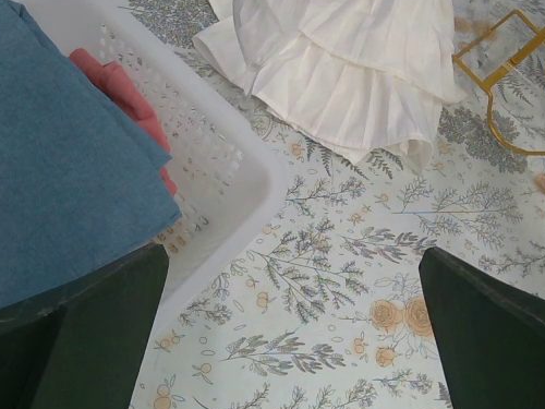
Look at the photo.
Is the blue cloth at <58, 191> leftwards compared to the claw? Yes.
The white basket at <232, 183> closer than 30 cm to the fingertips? Yes.
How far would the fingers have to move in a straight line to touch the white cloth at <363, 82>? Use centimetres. 35.3 cm.
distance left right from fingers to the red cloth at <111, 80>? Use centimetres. Left 14.9 cm.
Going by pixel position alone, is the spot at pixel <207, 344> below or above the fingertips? Below.
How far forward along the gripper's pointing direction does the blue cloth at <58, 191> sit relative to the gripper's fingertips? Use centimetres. 11.2 cm.
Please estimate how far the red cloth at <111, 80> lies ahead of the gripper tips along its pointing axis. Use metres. 0.218 m.
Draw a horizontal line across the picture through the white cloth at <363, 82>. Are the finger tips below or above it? Below.
